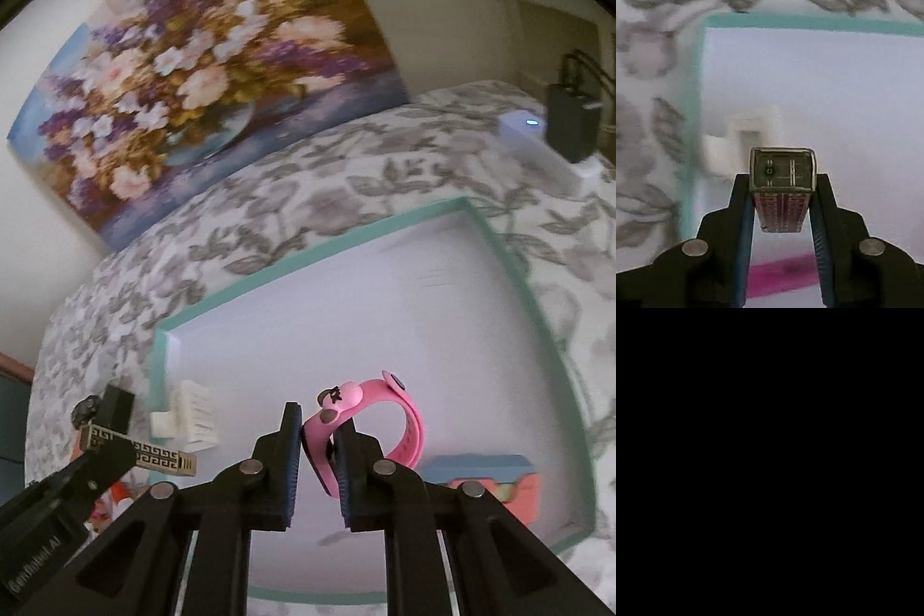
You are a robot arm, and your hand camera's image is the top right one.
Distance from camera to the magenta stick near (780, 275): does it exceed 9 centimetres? Yes
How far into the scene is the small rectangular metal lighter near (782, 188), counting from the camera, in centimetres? 9.7 centimetres
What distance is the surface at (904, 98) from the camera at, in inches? 9.3 inches
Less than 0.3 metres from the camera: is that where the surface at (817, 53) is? Yes
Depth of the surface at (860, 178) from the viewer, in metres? 0.219 metres
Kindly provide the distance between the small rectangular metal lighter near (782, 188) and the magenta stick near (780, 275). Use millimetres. 112 millimetres
